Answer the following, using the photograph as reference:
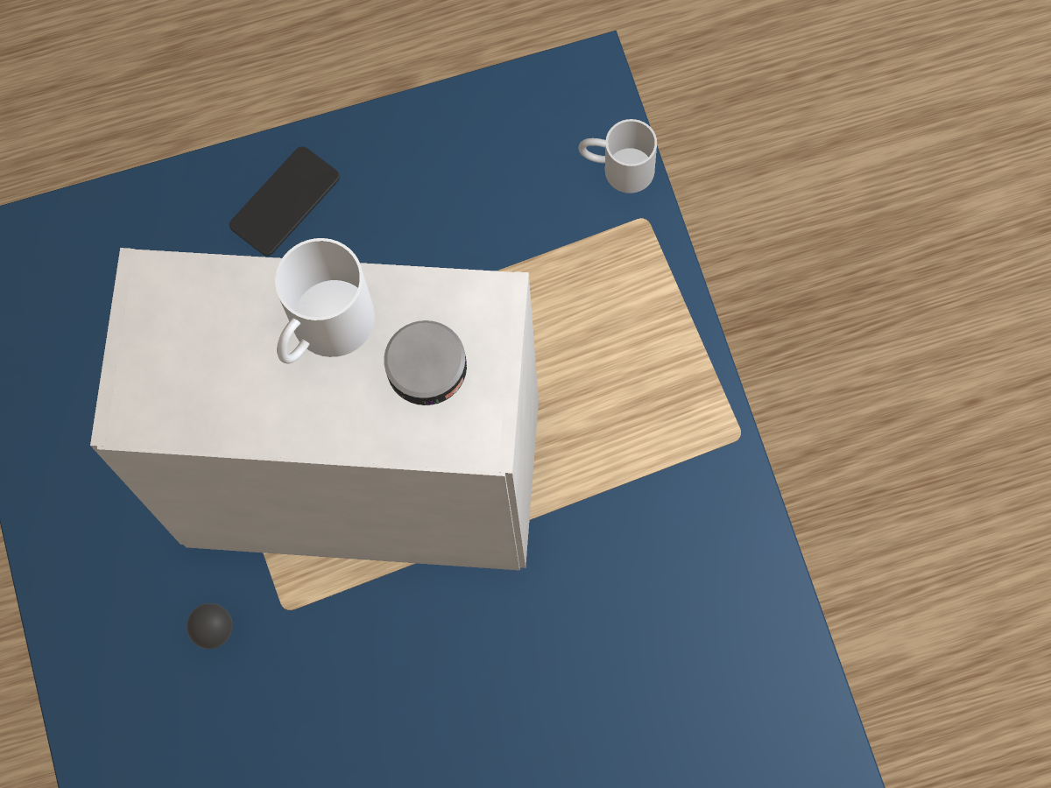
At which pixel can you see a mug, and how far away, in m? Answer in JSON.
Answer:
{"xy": [626, 155], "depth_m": 2.549}

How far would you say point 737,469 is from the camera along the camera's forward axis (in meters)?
2.415

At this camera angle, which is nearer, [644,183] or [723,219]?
[644,183]

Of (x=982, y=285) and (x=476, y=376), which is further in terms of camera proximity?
(x=982, y=285)

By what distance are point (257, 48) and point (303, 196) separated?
0.886 meters

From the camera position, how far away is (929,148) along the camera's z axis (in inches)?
127.52

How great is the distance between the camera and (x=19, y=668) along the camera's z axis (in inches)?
118.59

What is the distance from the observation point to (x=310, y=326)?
1898 mm

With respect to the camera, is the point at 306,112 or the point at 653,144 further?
the point at 306,112

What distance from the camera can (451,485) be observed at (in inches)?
78.58

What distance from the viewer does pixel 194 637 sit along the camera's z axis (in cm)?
232.4

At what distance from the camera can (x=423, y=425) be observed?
1961 mm

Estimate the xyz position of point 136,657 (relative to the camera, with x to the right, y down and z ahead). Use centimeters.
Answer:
(-49.1, 33.2, 236.5)

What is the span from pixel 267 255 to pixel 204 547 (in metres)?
0.408

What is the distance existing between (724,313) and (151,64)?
3.645 feet

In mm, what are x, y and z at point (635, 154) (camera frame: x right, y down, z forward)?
(150, -326, 2549)

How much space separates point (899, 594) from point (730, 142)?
0.836 m

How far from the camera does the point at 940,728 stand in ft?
9.645
